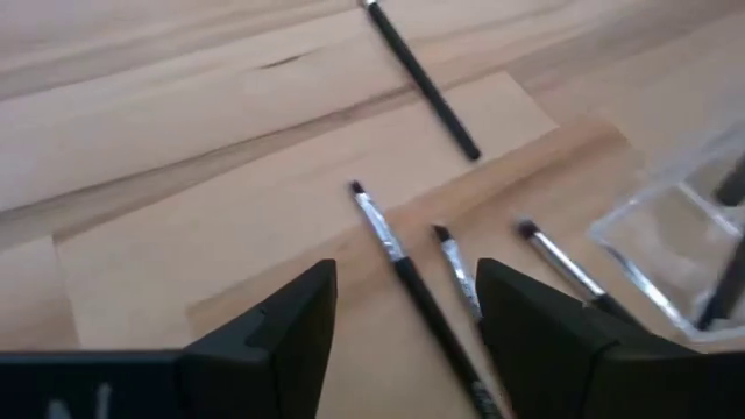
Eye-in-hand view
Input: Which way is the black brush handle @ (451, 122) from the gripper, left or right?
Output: right
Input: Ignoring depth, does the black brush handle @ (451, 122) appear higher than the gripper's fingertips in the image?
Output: yes
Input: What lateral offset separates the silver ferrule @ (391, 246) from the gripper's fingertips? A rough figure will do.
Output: 4 millimetres to the left
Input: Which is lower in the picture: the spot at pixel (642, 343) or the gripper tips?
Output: the spot at pixel (642, 343)
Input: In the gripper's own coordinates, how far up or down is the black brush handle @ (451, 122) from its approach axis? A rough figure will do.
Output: 35 millimetres up
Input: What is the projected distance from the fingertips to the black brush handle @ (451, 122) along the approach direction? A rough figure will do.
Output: around 78 millimetres
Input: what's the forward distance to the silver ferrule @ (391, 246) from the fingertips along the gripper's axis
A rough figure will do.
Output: around 31 millimetres
